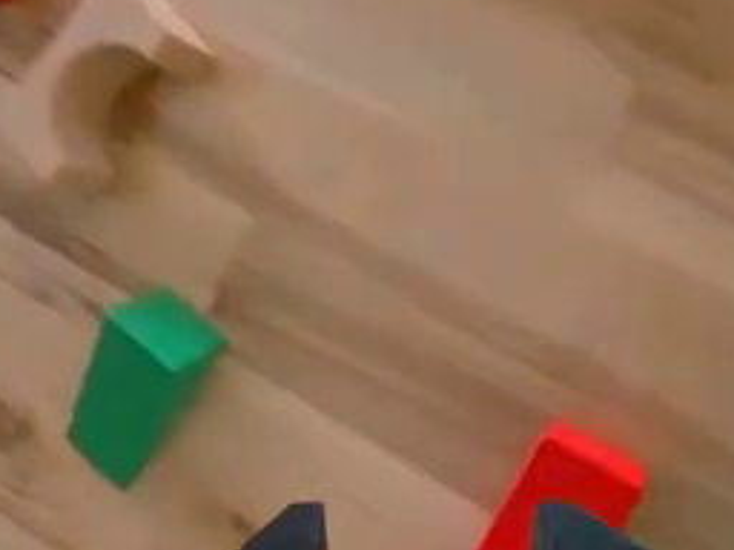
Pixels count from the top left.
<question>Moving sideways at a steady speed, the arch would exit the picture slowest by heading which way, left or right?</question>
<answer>right</answer>
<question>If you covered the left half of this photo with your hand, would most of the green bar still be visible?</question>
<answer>no</answer>
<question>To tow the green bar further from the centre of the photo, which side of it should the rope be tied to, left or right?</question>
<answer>left</answer>
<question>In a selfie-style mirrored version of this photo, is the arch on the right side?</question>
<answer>yes</answer>
